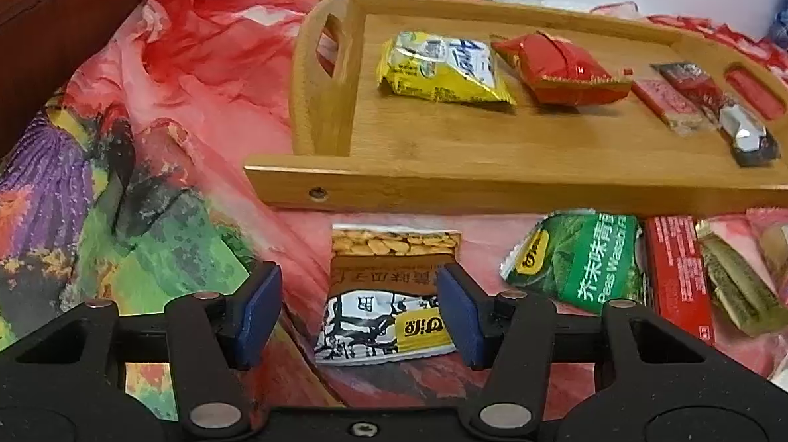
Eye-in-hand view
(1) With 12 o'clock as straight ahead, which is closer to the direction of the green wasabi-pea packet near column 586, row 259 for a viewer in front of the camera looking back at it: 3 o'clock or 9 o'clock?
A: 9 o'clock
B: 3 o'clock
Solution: A
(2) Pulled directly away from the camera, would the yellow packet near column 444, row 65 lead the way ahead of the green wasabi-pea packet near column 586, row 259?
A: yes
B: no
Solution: A
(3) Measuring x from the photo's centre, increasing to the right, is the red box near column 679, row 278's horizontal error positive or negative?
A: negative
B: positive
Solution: B
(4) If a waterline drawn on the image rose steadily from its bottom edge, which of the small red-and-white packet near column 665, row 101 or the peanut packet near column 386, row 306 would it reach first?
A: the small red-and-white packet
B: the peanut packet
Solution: B
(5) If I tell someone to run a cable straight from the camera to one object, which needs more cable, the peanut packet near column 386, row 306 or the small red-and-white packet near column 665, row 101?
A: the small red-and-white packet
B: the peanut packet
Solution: A
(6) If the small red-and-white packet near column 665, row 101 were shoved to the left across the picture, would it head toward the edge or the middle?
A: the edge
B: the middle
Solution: B
